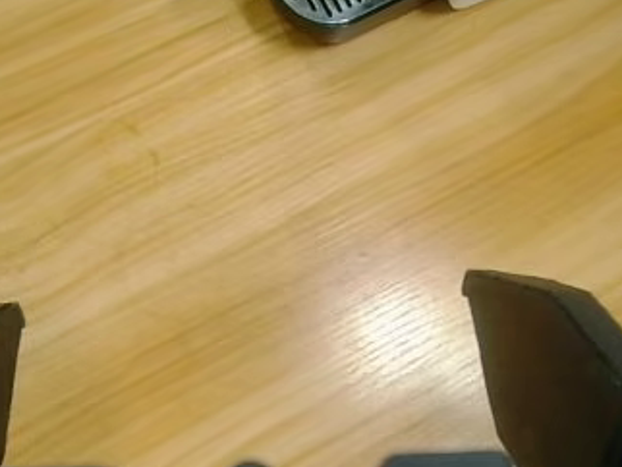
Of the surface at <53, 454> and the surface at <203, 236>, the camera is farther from the surface at <203, 236>.
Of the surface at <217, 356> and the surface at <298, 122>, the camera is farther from the surface at <298, 122>.
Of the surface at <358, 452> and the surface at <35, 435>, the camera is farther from the surface at <358, 452>.
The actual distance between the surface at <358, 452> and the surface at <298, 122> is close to 7.1 inches.
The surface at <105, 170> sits 11.6 inches from the camera.
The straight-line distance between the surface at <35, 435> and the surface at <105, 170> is 5.4 inches.
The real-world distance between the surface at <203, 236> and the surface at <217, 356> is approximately 2.5 inches.
